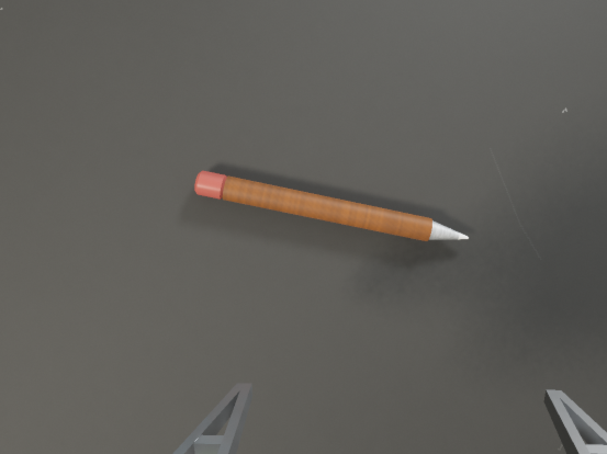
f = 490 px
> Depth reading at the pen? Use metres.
~0.178m
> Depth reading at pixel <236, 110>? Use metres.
~0.188m
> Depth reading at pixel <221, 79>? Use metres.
~0.188m
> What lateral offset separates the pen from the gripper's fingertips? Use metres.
Left 0.025m
